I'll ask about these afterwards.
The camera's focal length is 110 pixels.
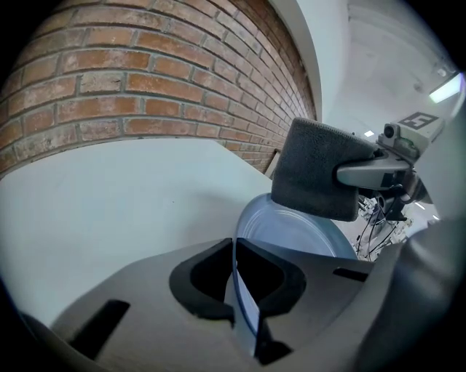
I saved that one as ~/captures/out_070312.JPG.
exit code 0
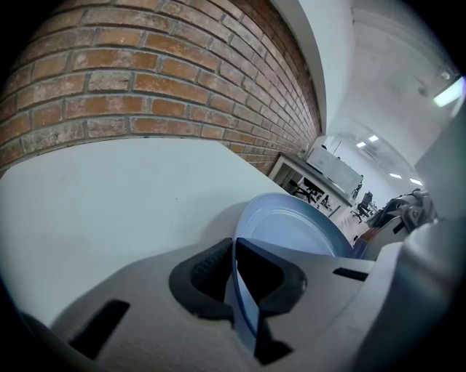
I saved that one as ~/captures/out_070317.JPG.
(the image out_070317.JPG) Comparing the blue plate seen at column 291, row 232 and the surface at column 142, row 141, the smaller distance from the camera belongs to the blue plate seen at column 291, row 232.
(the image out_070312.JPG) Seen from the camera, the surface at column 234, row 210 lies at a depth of 17.9 cm.
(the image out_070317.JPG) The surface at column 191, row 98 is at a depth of 28.5 cm.
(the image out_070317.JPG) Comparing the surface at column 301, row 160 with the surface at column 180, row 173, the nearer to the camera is the surface at column 180, row 173.
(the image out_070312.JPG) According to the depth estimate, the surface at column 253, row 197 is 22.6 cm from the camera.
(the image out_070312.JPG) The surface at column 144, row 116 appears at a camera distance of 22.7 cm.
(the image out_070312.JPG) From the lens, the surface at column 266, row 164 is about 108.8 cm away.
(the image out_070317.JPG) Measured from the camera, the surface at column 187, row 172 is 21.3 cm away.
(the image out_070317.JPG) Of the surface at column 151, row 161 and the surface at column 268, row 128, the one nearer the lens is the surface at column 151, row 161.
